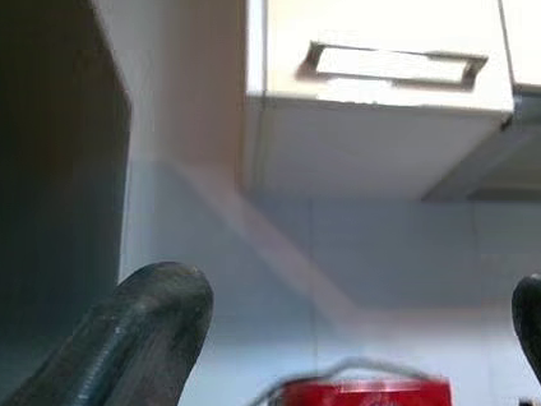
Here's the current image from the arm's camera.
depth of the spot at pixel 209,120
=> 901 millimetres.
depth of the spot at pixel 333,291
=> 818 millimetres.
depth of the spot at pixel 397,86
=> 564 millimetres.
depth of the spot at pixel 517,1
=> 612 millimetres.
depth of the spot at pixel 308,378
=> 767 millimetres.
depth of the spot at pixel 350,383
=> 570 millimetres.
